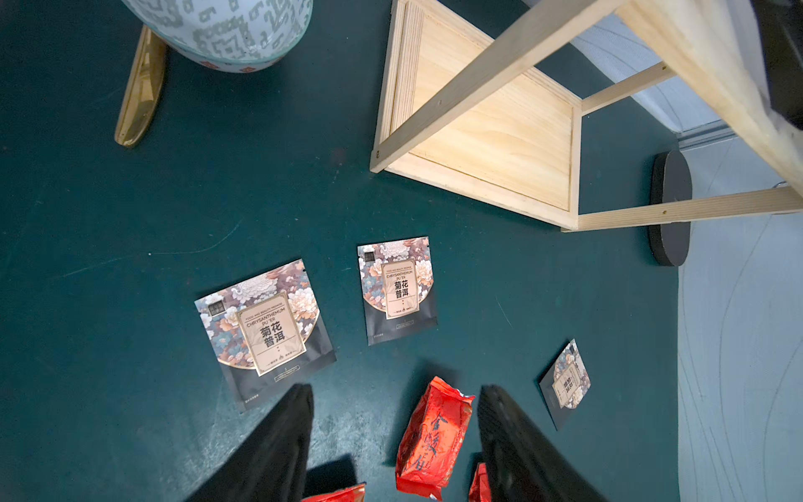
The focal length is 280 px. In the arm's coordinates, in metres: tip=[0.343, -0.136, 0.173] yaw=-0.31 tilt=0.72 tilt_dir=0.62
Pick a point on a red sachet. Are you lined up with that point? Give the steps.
Red sachet: pixel (434, 438)
Where the gripper would land if it went straight down: (308, 323)
Error right in the picture: about 0.111 m
Error up in the picture: about -0.103 m
Picture right, in the arm's axes = (cos(yaw), sin(yaw)) = (cos(-0.31), sin(-0.31)) = (0.952, -0.305)
Picture up, in the arm's axes = (-sin(yaw), cos(yaw)) = (0.305, 0.952)
Move = error right * picture right + error up * picture up = 0.111 * (0.952, -0.305) + (-0.103) * (0.305, 0.952) = (0.074, -0.132) m
Target = tip + move = (0.343, -0.136) + (0.074, -0.132) = (0.417, -0.268) m
Length of the move = sqrt(0.074^2 + (-0.132)^2) = 0.151 m
Lined up (within 0.02 m)? 0.151 >= 0.02, so no
